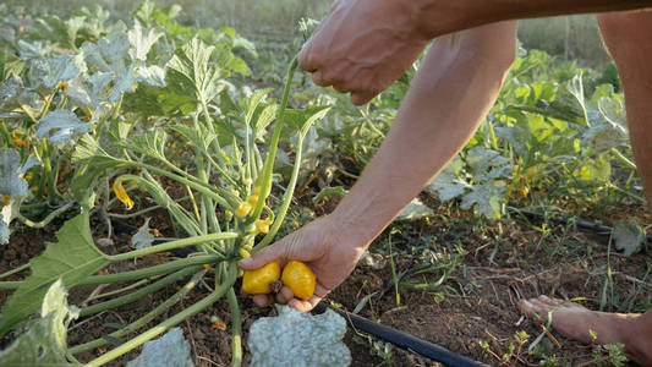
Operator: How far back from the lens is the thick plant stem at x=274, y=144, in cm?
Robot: It's about 109.8 cm away.
